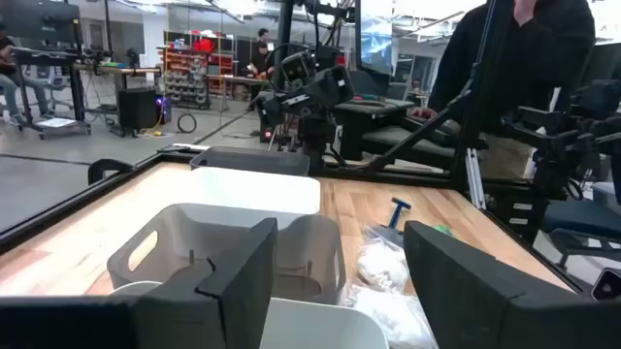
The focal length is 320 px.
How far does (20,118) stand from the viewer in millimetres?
2616

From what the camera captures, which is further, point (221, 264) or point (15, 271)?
point (15, 271)

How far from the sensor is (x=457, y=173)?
28.79 inches

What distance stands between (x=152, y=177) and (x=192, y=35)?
2.781 metres

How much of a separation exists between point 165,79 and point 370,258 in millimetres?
2932

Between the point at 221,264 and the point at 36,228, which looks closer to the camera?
the point at 221,264

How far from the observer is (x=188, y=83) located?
2.843 metres

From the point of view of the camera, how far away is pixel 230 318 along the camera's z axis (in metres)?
0.064

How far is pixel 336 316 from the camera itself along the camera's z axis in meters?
0.239

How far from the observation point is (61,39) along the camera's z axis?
196.8cm

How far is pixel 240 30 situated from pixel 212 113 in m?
0.849

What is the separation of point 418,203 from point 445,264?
19.75 inches

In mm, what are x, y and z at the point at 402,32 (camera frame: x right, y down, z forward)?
(875, -1425, 3068)

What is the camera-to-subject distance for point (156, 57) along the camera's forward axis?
286.0 centimetres

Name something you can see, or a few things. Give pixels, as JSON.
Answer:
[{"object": "person", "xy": [524, 67]}]

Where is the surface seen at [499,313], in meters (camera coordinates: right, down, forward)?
(0.036, 0.027, 0.061)

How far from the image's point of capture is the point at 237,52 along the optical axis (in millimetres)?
2968

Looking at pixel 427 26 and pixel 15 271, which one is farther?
pixel 427 26
